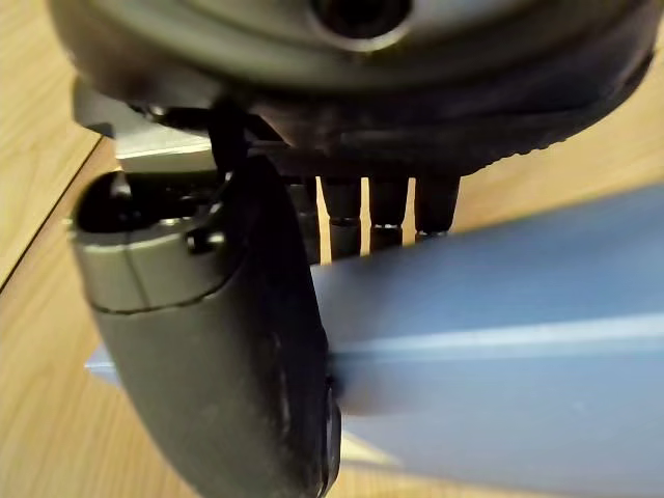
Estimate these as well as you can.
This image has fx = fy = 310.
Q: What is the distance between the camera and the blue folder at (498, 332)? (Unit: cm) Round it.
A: 6 centimeters.
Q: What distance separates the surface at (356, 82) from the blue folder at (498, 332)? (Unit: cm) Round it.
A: 5 centimeters.
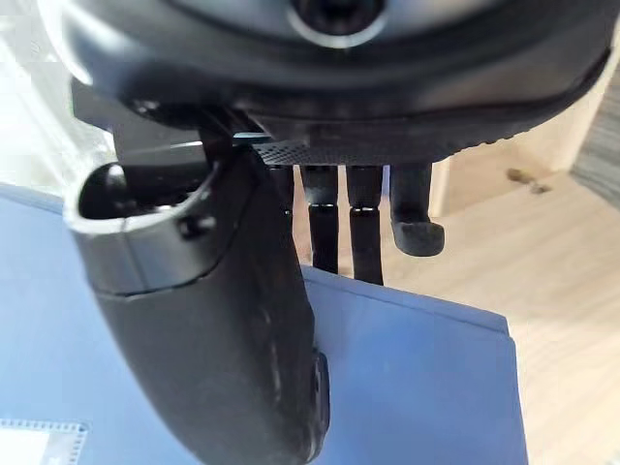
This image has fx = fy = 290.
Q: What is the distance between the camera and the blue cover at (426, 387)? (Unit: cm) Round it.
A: 10 centimeters.
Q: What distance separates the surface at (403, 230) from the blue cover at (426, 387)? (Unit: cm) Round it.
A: 7 centimeters.
